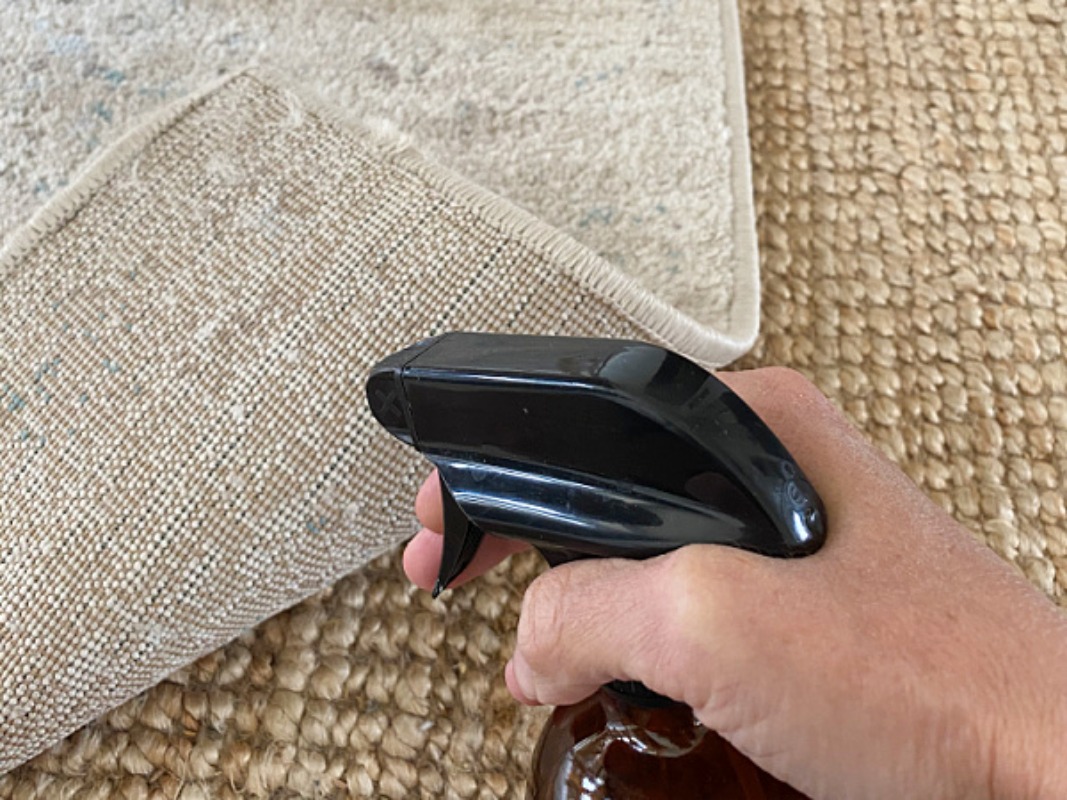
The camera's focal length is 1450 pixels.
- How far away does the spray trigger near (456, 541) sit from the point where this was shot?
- It's 0.320 meters away.
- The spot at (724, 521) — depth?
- About 0.273 meters.
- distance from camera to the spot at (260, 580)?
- It's about 0.397 meters away.
